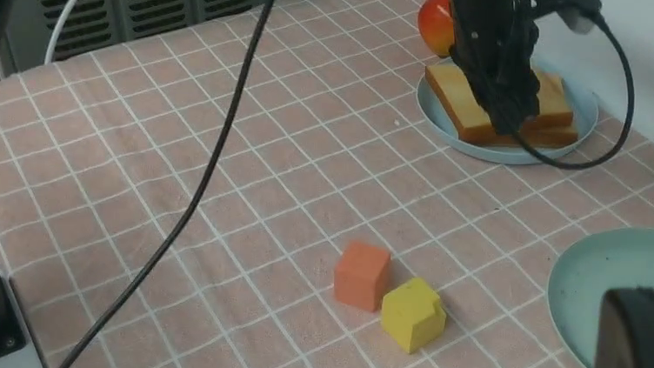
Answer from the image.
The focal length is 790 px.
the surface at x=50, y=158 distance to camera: 77 centimetres
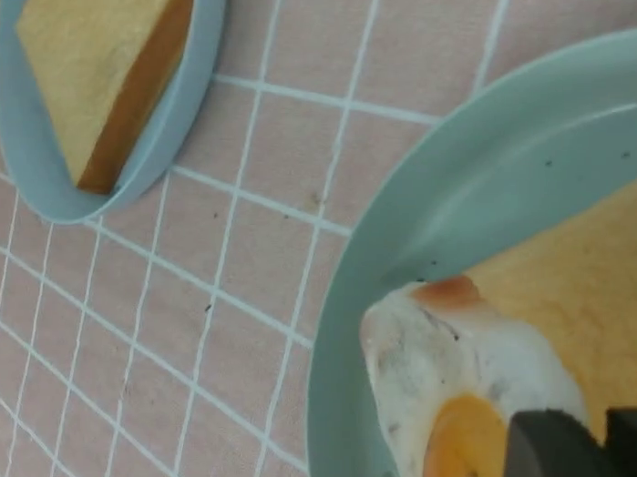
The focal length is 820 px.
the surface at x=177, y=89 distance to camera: 32 centimetres
